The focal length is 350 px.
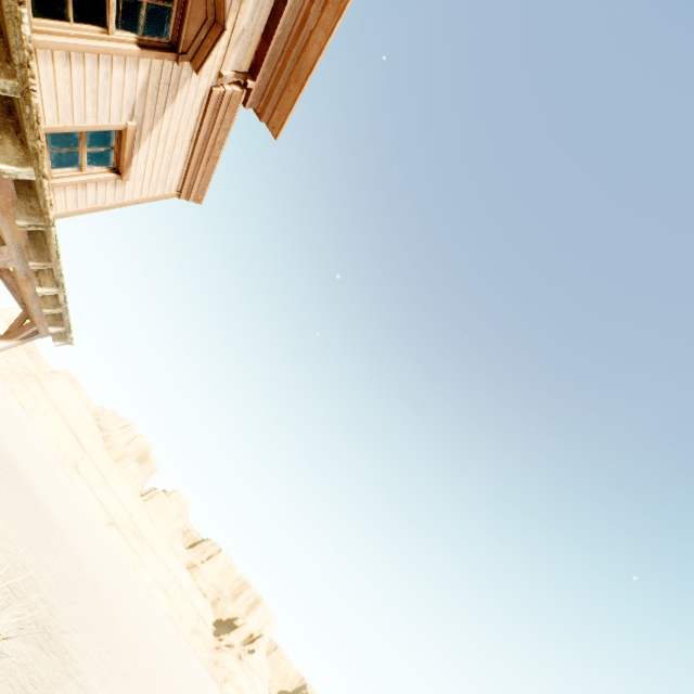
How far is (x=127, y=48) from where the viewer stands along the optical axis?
4.36 m

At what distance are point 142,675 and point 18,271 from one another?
21990mm

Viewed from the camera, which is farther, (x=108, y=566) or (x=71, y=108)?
(x=108, y=566)

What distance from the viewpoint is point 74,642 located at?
10.8 metres

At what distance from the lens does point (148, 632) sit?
96.3 feet

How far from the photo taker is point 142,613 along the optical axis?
117 ft

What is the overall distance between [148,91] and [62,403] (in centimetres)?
9493

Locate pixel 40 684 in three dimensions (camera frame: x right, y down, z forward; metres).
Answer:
(-6.39, 7.04, 7.23)

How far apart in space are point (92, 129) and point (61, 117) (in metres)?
0.42

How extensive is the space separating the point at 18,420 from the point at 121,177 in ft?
224

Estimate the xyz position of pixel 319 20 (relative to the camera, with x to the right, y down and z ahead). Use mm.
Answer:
(-409, -4836, 5133)

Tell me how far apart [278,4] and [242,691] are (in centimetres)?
10808

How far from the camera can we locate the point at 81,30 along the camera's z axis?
4031 mm

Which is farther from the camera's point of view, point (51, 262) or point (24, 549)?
point (24, 549)

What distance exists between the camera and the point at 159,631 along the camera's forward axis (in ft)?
132

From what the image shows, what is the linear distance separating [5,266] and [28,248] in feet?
1.33

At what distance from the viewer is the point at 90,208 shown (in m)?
6.48

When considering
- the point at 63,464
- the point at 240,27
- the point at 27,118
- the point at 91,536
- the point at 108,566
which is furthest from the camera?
the point at 63,464

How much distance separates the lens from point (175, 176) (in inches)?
278

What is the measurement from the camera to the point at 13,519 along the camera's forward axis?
13.7m

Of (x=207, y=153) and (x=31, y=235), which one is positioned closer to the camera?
(x=31, y=235)

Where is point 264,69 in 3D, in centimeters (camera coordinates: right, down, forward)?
(-135, -450, 564)

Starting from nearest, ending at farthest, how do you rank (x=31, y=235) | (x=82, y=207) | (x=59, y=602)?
(x=31, y=235) < (x=82, y=207) < (x=59, y=602)
